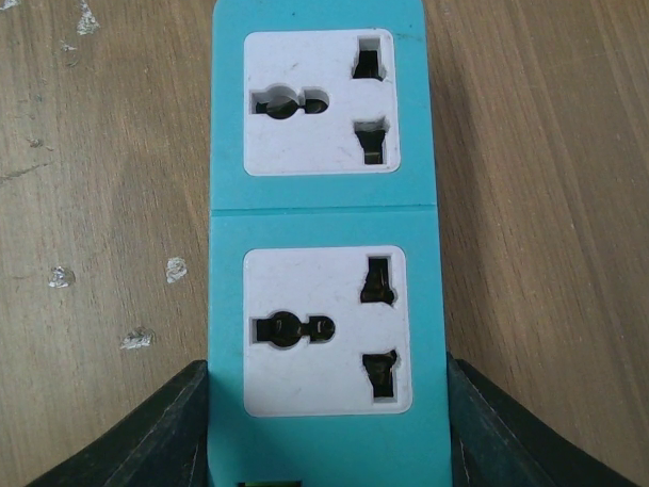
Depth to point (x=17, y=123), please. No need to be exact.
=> 120 millimeters
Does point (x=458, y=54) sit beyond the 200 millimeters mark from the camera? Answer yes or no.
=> no
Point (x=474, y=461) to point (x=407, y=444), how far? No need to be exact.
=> 14 millimeters
